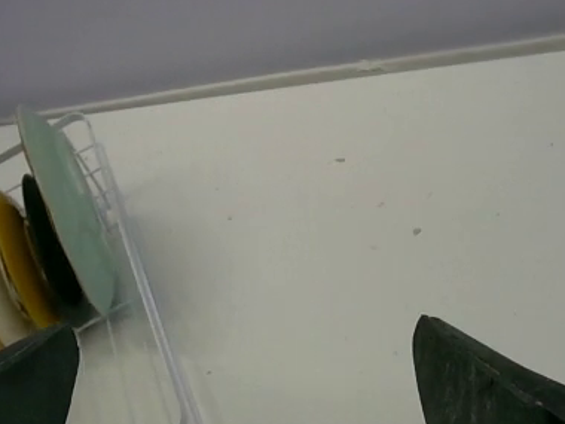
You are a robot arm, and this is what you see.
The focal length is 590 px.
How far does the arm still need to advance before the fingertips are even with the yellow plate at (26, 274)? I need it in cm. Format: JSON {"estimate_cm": 23}
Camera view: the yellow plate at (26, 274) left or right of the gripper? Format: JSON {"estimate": "left"}
